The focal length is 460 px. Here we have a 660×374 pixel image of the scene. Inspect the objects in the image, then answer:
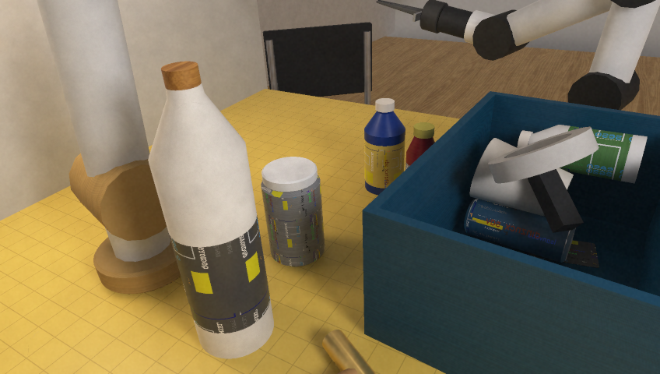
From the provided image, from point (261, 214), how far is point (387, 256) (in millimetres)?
344

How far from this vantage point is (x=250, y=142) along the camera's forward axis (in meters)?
0.99

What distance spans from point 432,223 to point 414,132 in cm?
14.9

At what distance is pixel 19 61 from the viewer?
29.15 inches

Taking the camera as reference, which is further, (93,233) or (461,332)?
(93,233)

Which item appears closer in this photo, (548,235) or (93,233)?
(548,235)

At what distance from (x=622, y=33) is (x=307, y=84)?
4.142 ft

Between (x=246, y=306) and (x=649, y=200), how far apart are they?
0.56 m

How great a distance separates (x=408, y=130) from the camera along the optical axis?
100.2 centimetres

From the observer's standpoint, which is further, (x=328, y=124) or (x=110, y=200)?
(x=328, y=124)

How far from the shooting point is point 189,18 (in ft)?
3.33

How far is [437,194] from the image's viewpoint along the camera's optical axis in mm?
578

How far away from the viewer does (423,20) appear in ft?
3.26

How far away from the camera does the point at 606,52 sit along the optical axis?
74.3 cm

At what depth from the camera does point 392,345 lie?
0.50 m

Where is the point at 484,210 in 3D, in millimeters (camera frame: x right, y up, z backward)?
(213, -33, -629)

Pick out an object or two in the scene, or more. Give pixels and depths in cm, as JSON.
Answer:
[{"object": "jar", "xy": [293, 210], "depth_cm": 57.5}, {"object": "bottle", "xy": [211, 217], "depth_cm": 40.8}, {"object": "block", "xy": [555, 201], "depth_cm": 53.5}]

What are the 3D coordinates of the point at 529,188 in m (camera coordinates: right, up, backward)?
(0.255, -0.001, -0.582)
